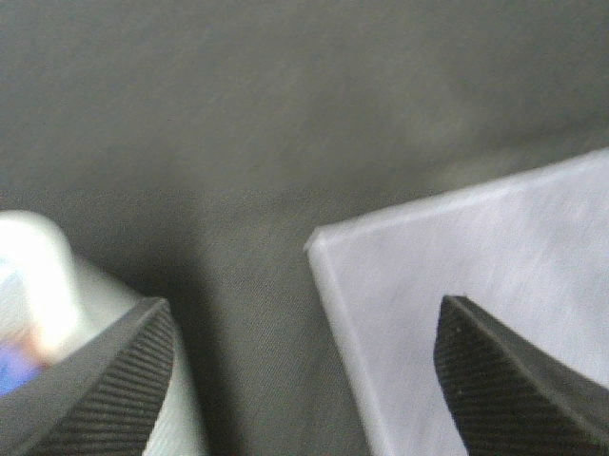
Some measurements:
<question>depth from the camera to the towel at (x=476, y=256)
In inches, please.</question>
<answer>16.2in</answer>
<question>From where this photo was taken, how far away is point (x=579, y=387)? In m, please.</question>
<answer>0.077m</answer>
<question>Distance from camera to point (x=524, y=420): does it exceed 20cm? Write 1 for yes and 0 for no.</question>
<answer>0</answer>
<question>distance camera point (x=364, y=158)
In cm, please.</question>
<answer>46.6cm</answer>
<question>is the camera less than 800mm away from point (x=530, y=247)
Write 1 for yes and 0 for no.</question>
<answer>1</answer>
